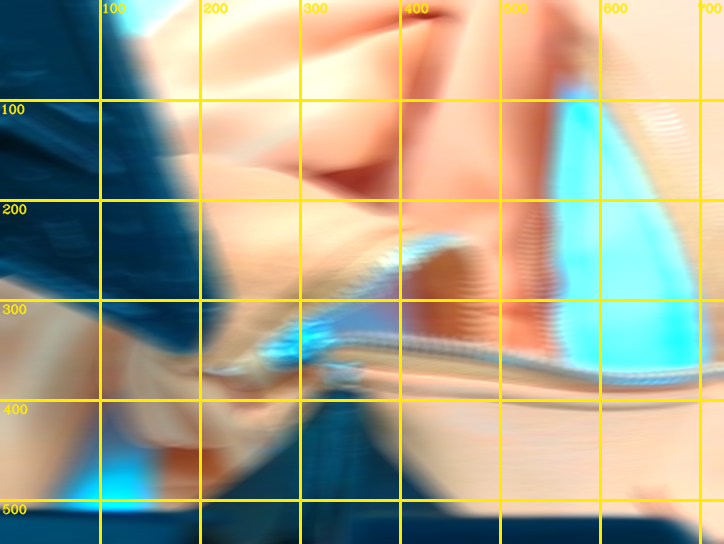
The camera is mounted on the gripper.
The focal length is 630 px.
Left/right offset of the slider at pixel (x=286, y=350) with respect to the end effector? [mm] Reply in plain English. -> It's 13 mm to the left.
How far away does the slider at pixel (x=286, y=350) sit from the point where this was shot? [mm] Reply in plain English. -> I'd estimate 144 mm.
